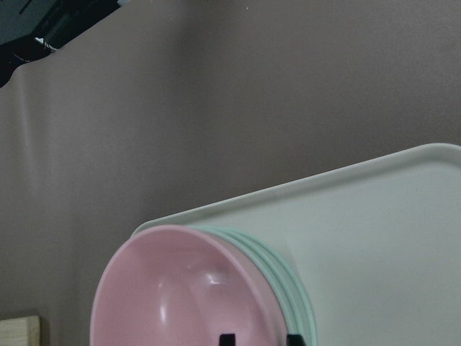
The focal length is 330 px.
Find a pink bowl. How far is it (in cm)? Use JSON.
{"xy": [176, 286], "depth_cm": 25.5}
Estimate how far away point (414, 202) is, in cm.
23.2
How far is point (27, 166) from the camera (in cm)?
45.1
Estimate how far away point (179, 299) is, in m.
0.256
